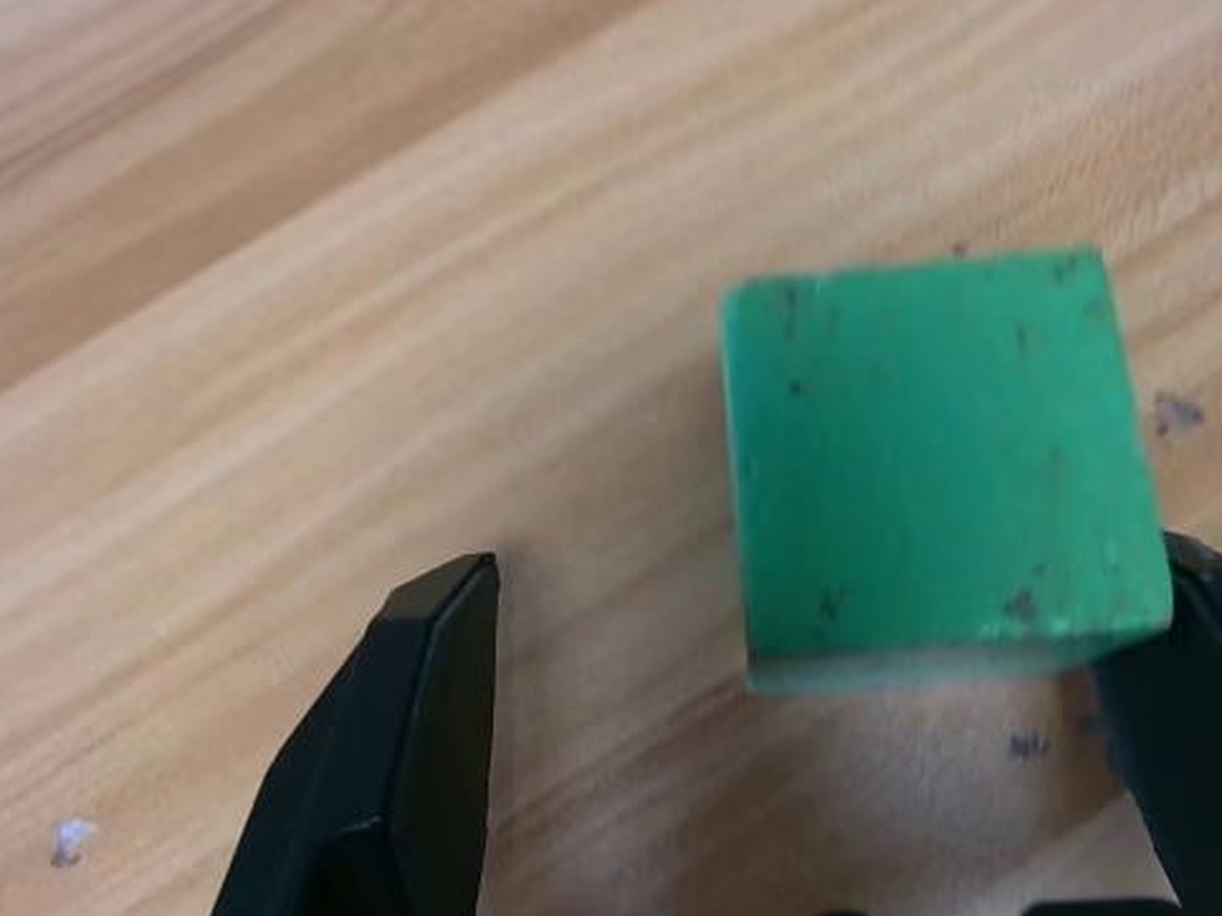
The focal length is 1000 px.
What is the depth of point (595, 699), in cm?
13.2
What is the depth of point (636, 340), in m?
0.146
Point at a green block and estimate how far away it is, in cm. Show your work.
Position in the image: (947, 512)
Opposite edges: (736, 487), (1142, 452)
Size in the image = √((1142 − 736)² + (487 − 452)²) = 408 px
True size ≈ 3.9 cm
Depth = focal length × true size ÷ size in the image = 1000 × 3.9 ÷ 408 = 9.6 cm
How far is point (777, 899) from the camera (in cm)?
12.3
